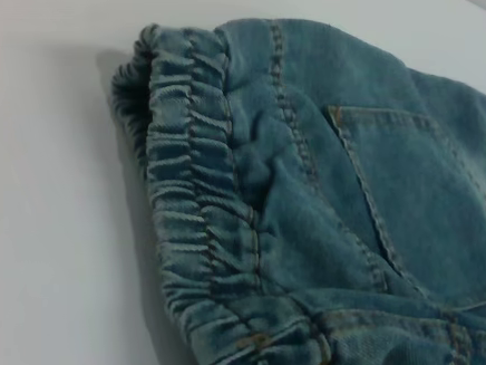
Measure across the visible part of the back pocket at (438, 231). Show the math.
Actual span ≈ 12.6 cm
Edge pixels: (392, 111), (468, 307)
Span in pixels = √((468 - 392)² + (307 - 111)²) = 210 px
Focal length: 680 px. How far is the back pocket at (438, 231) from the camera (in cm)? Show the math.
Distance = focal length · actual span / span in pixels = 680 · 12.6 / 210 = 40.8 cm
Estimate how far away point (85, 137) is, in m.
0.296
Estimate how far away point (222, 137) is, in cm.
31.0
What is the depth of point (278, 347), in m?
0.270
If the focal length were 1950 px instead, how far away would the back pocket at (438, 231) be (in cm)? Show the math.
Distance = focal length · actual span / span in pixels = 1950 · 12.6 / 210 = 117.0 cm
